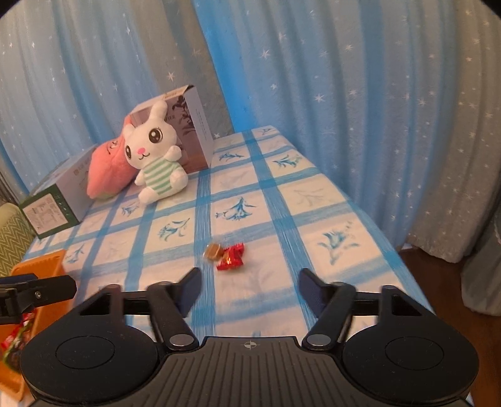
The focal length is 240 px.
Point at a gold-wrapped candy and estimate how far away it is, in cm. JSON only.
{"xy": [213, 251], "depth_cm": 30.8}
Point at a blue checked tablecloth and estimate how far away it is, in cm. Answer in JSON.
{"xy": [250, 194], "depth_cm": 40.0}
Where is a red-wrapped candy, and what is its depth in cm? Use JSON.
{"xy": [230, 258], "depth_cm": 28.3}
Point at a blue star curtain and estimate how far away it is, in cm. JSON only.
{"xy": [344, 94], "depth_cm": 54.5}
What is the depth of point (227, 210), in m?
0.38
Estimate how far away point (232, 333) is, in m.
0.23
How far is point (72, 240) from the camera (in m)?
0.43
